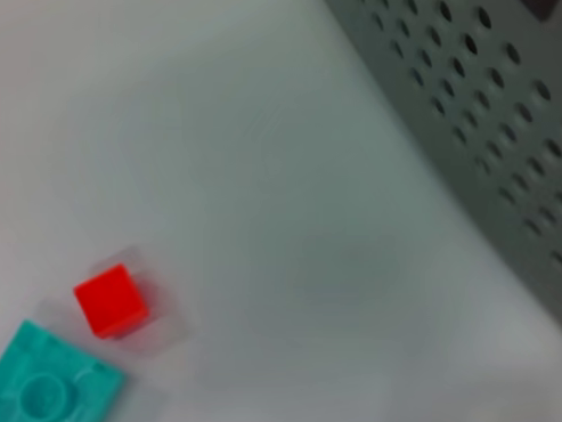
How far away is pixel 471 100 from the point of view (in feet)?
0.546

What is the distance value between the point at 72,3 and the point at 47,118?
0.043 meters

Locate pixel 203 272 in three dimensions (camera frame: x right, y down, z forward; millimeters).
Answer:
(-24, 19, 211)

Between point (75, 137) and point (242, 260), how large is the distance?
68mm

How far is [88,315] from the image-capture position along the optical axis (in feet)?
0.640

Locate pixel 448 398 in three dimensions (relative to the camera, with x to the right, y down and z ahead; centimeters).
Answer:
(4.8, 5.4, 19.9)

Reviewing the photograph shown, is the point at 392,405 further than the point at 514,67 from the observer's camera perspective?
Yes

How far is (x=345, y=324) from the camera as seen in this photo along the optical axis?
205mm

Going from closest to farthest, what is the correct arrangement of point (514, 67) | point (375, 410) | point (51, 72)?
point (514, 67), point (375, 410), point (51, 72)

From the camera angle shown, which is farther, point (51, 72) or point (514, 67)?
point (51, 72)

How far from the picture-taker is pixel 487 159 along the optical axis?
177mm

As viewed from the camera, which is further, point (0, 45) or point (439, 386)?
point (0, 45)

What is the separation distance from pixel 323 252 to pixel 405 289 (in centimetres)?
2.7

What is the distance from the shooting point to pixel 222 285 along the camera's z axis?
20.9 cm

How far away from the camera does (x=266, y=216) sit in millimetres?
216

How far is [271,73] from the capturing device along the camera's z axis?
9.08 inches

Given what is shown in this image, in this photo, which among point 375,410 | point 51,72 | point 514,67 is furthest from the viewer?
point 51,72

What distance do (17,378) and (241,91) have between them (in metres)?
0.110

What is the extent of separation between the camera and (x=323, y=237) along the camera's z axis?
213 mm

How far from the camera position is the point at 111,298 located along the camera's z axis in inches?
7.80

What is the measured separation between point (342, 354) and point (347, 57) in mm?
97

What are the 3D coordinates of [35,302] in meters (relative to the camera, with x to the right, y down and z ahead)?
(-0.073, 0.027, 0.209)
